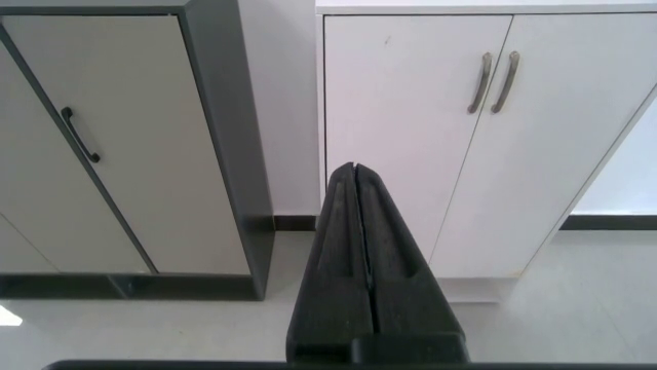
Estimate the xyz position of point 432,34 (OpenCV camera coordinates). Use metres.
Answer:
(0.155, -0.226, 0.490)

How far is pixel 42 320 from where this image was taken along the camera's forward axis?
1038 millimetres

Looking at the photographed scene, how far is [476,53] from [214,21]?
1.437ft

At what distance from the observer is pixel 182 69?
0.53 metres

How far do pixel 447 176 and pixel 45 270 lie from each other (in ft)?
3.64

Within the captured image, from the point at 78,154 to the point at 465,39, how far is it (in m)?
0.72

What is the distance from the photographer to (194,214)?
30.26 inches

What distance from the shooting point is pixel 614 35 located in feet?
1.61

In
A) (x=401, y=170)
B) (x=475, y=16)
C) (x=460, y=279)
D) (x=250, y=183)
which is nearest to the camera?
(x=475, y=16)

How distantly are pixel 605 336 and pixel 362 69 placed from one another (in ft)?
3.52

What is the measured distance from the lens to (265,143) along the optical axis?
101.1 cm

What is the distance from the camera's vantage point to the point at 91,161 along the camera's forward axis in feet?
2.18

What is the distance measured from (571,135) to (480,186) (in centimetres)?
18.1

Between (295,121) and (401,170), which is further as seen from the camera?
(295,121)

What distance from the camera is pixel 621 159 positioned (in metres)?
1.05

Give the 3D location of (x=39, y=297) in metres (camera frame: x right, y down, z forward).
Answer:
(-0.902, 0.336, 1.077)

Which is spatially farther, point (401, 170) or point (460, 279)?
point (460, 279)

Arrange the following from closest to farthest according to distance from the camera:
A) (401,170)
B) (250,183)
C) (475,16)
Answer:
(475,16) < (401,170) < (250,183)

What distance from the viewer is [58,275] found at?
98.7 centimetres

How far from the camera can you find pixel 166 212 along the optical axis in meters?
0.77

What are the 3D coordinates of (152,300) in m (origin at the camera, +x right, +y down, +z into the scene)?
(-0.545, 0.345, 1.071)

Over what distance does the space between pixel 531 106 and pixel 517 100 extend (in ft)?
0.10

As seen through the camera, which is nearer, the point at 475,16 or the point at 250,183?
the point at 475,16
